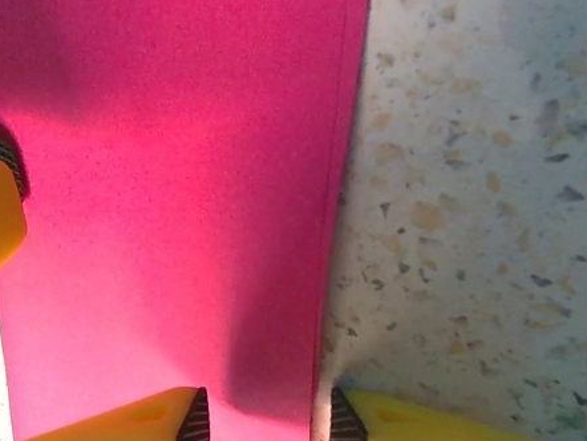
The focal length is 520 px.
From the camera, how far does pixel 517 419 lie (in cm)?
7.8

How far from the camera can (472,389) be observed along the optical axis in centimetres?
8.0

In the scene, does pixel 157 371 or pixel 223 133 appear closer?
pixel 223 133

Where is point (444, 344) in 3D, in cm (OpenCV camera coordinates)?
(2.3, 1.9, 7.9)

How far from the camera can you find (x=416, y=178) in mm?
73

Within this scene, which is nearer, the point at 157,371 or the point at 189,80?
the point at 189,80

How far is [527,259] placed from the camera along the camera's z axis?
2.74 inches

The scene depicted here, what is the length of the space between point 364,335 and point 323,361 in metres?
0.01

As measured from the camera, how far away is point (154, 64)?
8.5 centimetres

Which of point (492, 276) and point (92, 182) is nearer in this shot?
point (492, 276)

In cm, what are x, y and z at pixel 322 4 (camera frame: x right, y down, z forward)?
(0.4, -2.9, 7.0)

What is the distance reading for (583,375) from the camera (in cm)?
7.1

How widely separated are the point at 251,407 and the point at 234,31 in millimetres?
70

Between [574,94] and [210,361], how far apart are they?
0.08 m

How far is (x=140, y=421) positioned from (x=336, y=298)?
35 mm

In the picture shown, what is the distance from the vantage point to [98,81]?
9.2cm

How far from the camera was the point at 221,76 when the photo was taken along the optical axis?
0.08 metres

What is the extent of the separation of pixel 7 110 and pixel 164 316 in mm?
55

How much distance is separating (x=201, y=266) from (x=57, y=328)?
0.06m

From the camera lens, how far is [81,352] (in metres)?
0.12

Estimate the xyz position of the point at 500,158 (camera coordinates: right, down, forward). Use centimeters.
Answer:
(2.6, -0.8, 6.7)
